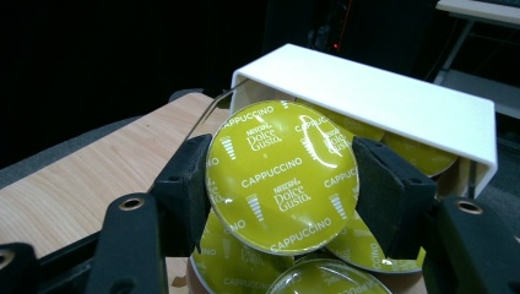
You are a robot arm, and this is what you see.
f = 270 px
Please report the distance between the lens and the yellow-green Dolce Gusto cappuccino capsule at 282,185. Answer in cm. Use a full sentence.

The distance between the lens and the yellow-green Dolce Gusto cappuccino capsule at 282,185 is 7.7cm.

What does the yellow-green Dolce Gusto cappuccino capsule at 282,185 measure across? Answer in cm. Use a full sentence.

The width of the yellow-green Dolce Gusto cappuccino capsule at 282,185 is 4.6cm.

